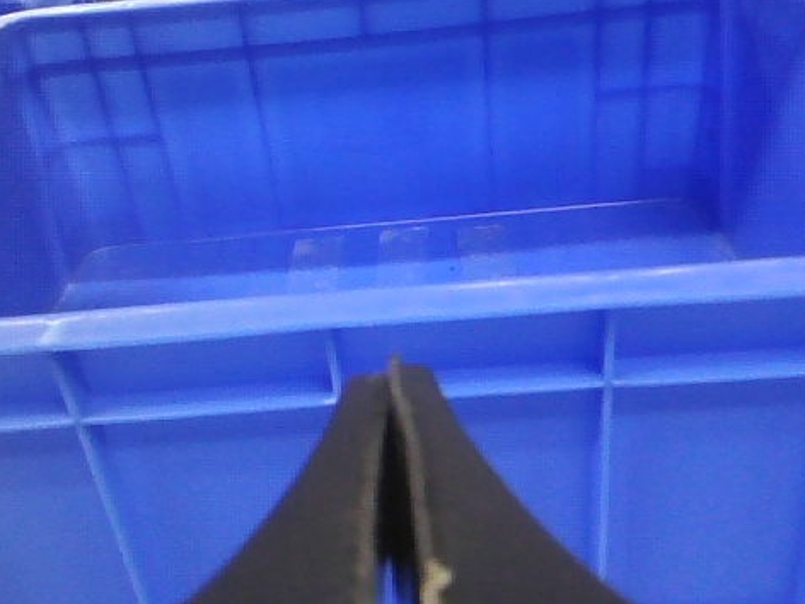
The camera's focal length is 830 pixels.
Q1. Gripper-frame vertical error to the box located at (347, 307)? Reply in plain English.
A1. Move the gripper 2.1 centimetres down.

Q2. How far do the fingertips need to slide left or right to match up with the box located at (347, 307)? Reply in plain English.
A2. Estimate: 0.9 centimetres to the left.

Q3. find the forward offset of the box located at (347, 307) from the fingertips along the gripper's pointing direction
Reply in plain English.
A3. Looks like 7.9 centimetres.

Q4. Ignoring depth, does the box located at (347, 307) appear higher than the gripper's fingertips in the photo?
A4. Yes.

